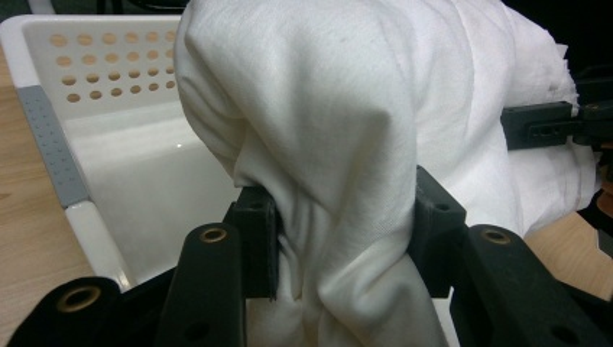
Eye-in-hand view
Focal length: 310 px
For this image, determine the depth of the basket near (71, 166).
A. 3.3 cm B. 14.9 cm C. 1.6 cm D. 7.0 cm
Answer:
B. 14.9 cm
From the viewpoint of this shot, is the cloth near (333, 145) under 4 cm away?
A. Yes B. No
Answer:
B. No
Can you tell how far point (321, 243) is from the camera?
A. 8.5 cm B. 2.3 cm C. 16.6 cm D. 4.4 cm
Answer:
A. 8.5 cm
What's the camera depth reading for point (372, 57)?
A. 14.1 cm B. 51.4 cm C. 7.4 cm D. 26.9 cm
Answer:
C. 7.4 cm
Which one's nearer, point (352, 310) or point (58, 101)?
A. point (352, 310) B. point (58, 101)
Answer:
A. point (352, 310)
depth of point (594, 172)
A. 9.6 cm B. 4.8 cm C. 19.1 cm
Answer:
C. 19.1 cm
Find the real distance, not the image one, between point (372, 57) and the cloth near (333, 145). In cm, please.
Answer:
2.3 cm
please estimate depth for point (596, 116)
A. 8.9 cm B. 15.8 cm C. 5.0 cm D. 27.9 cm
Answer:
B. 15.8 cm
